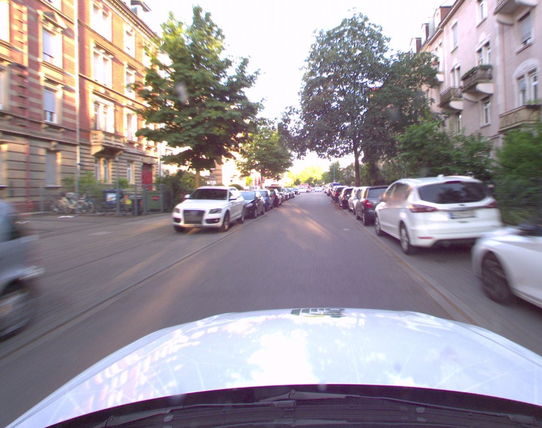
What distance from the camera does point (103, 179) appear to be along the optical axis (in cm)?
2563

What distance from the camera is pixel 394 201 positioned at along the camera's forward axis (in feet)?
26.0

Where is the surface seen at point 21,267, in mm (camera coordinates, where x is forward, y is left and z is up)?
(4184, 2731, -552)

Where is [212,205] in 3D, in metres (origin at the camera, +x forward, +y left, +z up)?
(12.25, 2.00, 0.36)

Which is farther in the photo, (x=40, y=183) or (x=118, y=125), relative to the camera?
(x=118, y=125)

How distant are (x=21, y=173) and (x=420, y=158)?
20201mm

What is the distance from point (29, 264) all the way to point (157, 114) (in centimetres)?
1398

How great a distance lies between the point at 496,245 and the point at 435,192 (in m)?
2.79

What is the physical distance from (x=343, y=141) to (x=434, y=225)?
57.5 feet

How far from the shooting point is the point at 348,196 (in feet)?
62.9

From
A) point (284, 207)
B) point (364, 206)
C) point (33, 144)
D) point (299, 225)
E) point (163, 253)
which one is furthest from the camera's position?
point (284, 207)

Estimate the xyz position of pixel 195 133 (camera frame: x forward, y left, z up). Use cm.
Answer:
(1385, 297, 331)

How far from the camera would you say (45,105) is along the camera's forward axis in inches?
815

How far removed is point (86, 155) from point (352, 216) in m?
18.3

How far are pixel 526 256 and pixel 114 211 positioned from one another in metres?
19.3

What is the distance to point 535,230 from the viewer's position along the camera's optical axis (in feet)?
10.6

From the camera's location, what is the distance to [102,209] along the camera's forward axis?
19.1 metres

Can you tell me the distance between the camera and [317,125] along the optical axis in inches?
974

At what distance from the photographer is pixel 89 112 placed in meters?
24.0

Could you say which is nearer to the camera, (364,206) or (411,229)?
(411,229)

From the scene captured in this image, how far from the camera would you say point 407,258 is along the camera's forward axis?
6586 millimetres

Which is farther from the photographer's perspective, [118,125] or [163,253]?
[118,125]

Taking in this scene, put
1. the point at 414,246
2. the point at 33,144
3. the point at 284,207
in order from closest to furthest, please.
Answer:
the point at 414,246
the point at 33,144
the point at 284,207
